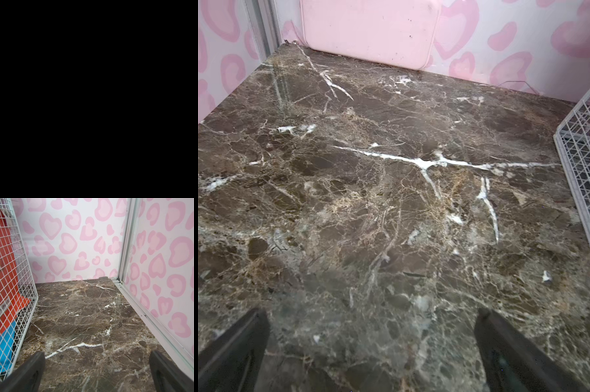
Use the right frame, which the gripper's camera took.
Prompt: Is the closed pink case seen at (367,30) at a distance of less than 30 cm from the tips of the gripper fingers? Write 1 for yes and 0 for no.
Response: 0

